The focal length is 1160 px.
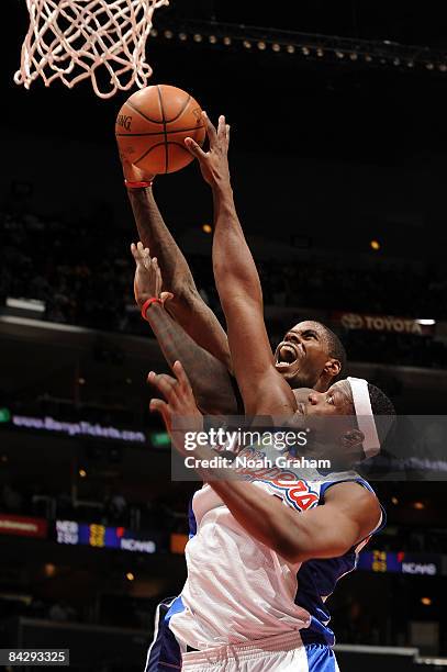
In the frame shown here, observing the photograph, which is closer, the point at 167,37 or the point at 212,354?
the point at 212,354

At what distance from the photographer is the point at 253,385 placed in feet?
11.5

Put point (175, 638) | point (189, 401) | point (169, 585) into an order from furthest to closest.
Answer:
1. point (169, 585)
2. point (175, 638)
3. point (189, 401)

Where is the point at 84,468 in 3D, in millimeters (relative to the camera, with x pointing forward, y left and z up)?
(19656, 2356, -2235)

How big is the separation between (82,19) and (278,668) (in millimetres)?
3283

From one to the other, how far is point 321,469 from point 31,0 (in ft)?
9.38

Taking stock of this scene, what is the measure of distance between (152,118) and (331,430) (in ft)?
4.13

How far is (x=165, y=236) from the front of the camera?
3.97 metres

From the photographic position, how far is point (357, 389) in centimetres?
367

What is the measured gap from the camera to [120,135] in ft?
13.2

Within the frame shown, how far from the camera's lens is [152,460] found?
1984 cm

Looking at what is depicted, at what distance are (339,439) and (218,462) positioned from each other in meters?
0.77

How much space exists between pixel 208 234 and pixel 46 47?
15.7 m

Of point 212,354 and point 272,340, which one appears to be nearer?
point 212,354

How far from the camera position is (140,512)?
17.7m

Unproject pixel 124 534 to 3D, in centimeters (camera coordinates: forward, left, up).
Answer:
(1725, 147, -294)

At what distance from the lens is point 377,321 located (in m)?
19.7

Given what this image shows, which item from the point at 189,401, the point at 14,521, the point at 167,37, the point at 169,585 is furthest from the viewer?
the point at 169,585

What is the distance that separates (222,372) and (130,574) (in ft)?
54.9

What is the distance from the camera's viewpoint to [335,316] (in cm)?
1931

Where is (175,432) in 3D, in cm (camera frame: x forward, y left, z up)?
(298, 12, -25)

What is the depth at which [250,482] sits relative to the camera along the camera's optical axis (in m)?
3.40

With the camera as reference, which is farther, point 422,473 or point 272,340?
point 422,473
